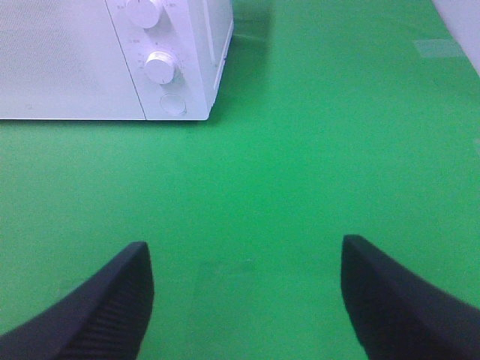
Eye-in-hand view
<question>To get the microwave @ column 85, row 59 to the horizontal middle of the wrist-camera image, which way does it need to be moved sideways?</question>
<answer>Right.</answer>
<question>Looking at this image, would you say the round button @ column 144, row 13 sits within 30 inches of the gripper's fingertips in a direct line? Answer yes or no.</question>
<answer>Yes.</answer>
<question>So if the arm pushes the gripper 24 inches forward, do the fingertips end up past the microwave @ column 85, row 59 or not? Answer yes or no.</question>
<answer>Yes.</answer>
